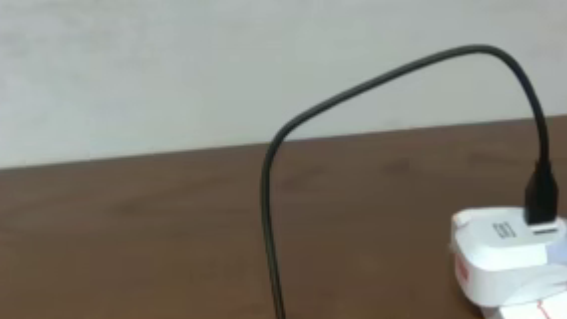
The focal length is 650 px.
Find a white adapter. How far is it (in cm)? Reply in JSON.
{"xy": [520, 260], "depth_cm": 33.7}
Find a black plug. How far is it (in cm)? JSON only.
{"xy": [542, 188], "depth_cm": 34.5}
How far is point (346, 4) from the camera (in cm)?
56.4
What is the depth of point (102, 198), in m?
0.54
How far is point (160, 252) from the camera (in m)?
0.46
